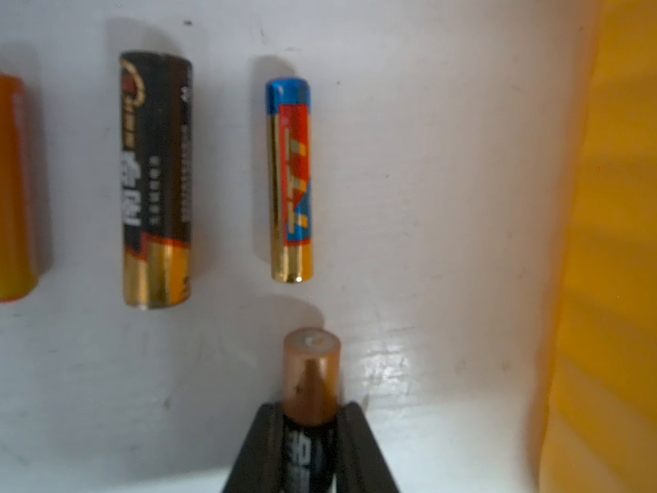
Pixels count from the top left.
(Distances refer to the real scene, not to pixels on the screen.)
[request] How far off is the point at column 95, row 73 from the point at column 127, row 203?
[reply] 0.029 metres
[request] Judging by depth only, is the point at column 127, row 203 nearer to the viewer than the point at column 536, row 274?
[reply] yep
[request] How much distance lies between the point at column 0, row 30 and the point at column 89, row 48, point to point?
[reply] 0.017 metres
[request] does the point at column 186, row 234 exceed 0.12 metres in distance from the camera
[reply] nope
[request] Are the camera and the point at column 505, row 80 separated by more than 0.04 metres?
[reply] yep
[request] At what distance from the camera does the point at column 0, row 30 appear?
[reply] 0.068 metres
